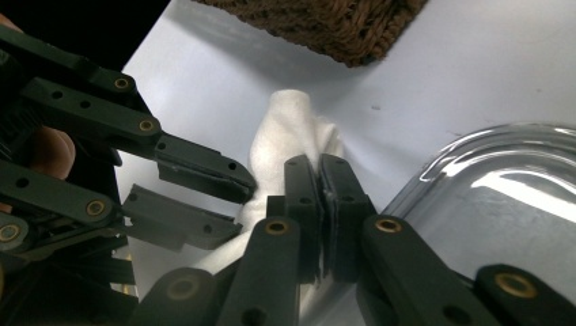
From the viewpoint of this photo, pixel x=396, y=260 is 6 centimetres away.
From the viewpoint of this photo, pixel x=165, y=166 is 11 centimetres away.
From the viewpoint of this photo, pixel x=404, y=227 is 7 centimetres away.
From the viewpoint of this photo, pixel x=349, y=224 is 7 centimetres away.
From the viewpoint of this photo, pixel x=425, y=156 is 11 centimetres away.
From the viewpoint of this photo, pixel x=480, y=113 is 10 centimetres away.
